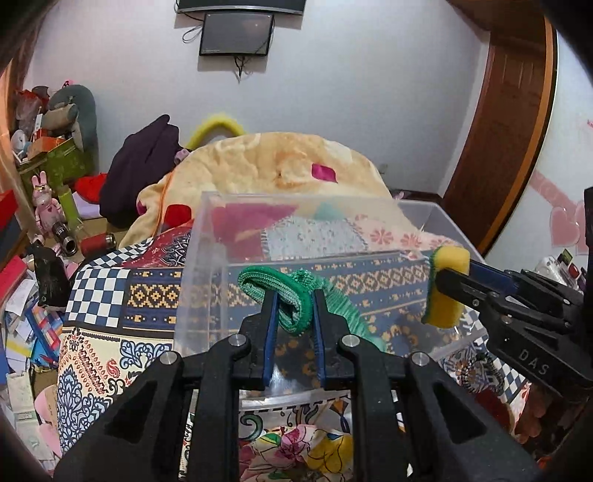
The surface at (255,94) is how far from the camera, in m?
Approx. 1.185 meters

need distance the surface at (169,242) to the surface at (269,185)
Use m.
Approx. 0.371 meters

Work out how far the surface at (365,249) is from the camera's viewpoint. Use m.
Approx. 0.260 meters

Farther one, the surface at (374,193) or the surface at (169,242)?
The surface at (374,193)

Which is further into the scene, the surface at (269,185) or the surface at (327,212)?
The surface at (269,185)

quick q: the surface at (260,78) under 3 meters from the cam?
Yes

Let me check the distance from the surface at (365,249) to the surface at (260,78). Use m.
Approx. 1.344 meters

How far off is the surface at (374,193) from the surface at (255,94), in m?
Approx. 1.016 meters

